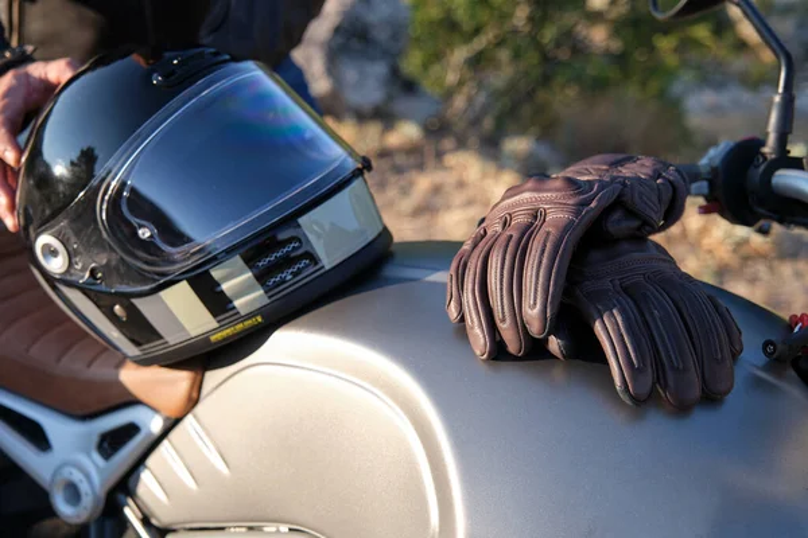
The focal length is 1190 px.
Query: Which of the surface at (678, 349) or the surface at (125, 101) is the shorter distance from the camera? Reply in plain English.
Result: The surface at (678, 349), it seems.
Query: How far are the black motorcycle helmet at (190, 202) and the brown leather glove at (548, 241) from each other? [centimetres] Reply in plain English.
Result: It comes to 32.7 centimetres.
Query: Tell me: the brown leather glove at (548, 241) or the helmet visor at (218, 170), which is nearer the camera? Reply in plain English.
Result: The nearer one is the brown leather glove.
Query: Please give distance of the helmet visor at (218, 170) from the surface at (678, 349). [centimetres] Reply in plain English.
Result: Around 42.7 centimetres.
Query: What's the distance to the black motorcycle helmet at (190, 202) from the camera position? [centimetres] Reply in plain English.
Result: Estimated at 103.7 centimetres.
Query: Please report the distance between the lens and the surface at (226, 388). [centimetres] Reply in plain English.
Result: 105.0 centimetres from the camera.
